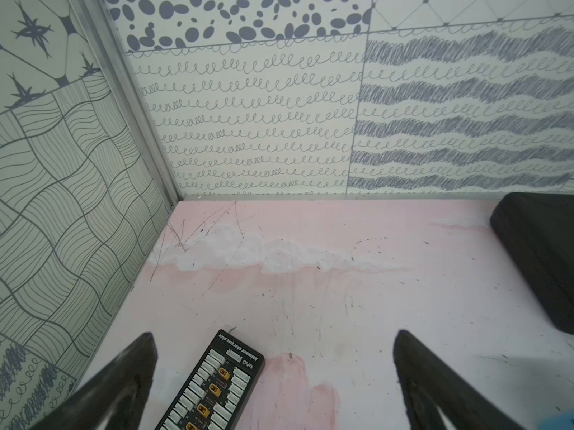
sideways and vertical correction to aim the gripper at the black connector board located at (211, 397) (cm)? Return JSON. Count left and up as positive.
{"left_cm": 6.7, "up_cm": -19.5}
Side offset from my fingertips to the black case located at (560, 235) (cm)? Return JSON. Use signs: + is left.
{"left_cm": -36.4}
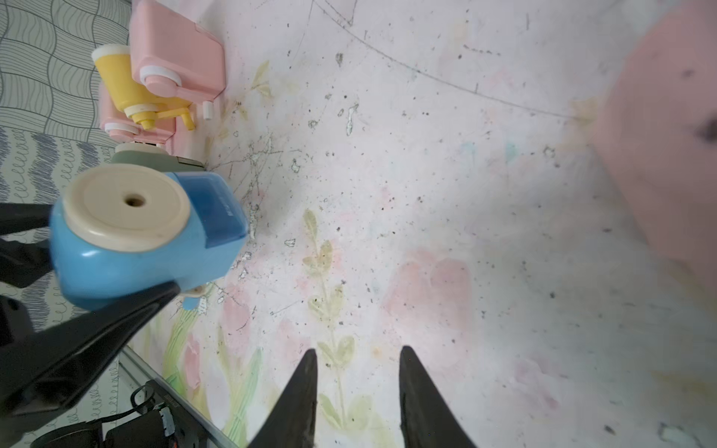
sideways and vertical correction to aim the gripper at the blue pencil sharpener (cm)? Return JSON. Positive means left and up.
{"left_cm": 10.5, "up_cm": 2.9}
